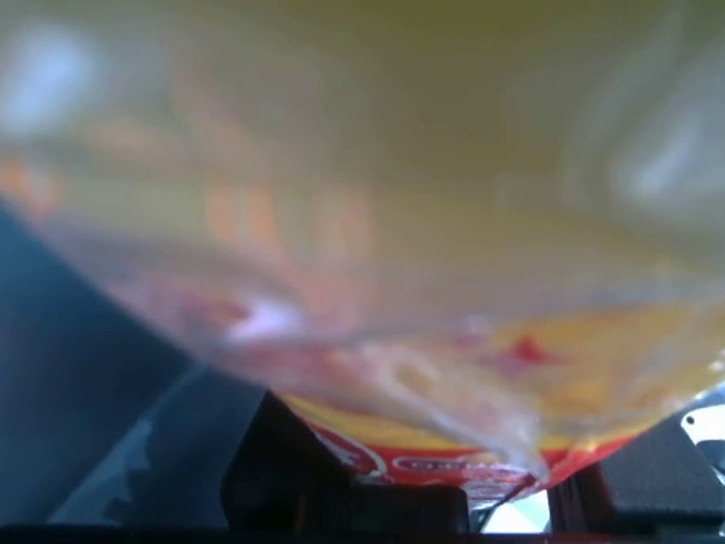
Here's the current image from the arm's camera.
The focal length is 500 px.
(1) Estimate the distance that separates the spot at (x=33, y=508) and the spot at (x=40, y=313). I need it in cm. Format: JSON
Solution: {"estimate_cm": 9.6}
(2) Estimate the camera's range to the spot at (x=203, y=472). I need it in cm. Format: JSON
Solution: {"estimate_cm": 23.8}
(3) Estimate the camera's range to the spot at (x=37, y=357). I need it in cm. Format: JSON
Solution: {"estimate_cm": 26.4}
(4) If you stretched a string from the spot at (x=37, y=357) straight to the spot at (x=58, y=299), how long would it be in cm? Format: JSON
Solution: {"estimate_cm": 3.2}
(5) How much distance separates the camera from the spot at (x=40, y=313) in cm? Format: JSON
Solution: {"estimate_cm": 27.5}
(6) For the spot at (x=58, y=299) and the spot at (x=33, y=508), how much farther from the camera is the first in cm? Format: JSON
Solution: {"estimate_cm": 4.6}
